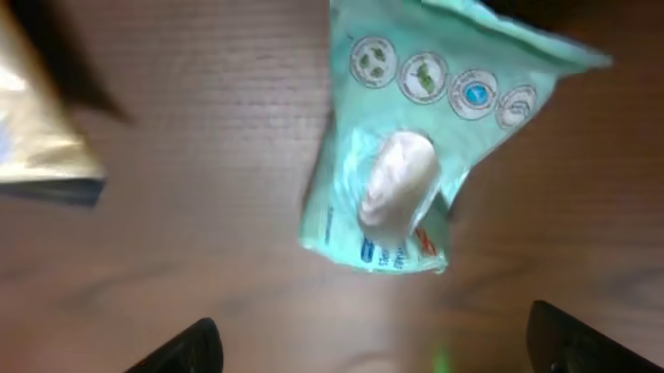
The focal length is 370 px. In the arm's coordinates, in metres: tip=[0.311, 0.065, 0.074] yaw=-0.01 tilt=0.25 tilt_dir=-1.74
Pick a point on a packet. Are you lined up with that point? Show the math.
Packet: at (49, 166)
Where the gripper would land: (369, 215)
Gap right in the picture: about -0.116 m
Gap up in the picture: about 0.013 m
Picture right, in the arm's axes = (cos(yaw), sin(yaw)) = (cos(-0.01), sin(-0.01)) = (1.000, -0.010)
Picture up, in the arm's axes = (-sin(yaw), cos(yaw)) = (0.010, 1.000)
Move = gap right * picture right + gap up * picture up = -0.116 * (1.000, -0.010) + 0.013 * (0.010, 1.000) = (-0.116, 0.014) m
New position = tip + move = (0.311, 0.065) + (-0.116, 0.014) = (0.195, 0.079) m
Length of the move = sqrt((-0.116)^2 + 0.014^2) = 0.117 m
Lined up (within 0.02 m)? 0.117 >= 0.02, so no
